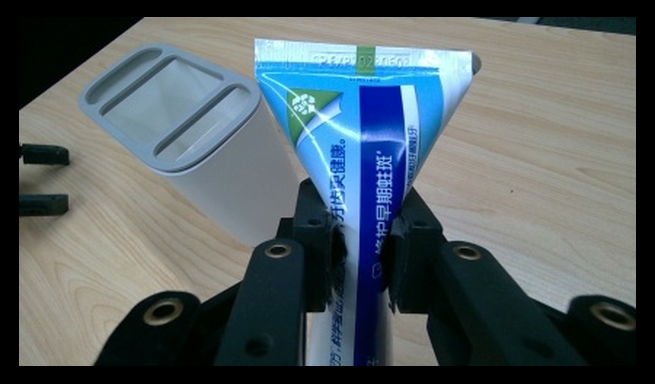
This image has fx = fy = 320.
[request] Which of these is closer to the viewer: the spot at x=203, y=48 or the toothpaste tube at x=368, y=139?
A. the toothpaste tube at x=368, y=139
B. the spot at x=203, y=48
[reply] A.
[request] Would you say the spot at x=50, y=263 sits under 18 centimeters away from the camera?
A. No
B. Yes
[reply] A.
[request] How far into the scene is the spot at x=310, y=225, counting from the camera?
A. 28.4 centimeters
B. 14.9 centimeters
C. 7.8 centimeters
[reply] C.
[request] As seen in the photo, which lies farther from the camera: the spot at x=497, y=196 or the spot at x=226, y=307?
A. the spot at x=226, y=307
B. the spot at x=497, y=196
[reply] B.
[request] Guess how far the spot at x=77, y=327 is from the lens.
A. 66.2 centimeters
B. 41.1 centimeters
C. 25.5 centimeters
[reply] C.
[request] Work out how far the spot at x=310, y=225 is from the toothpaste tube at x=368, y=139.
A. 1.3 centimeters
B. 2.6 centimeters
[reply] B.
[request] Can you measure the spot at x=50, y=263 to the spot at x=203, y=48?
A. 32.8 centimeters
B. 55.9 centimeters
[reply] A.
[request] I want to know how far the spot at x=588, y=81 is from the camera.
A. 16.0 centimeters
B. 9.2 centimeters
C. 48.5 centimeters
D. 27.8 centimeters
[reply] D.
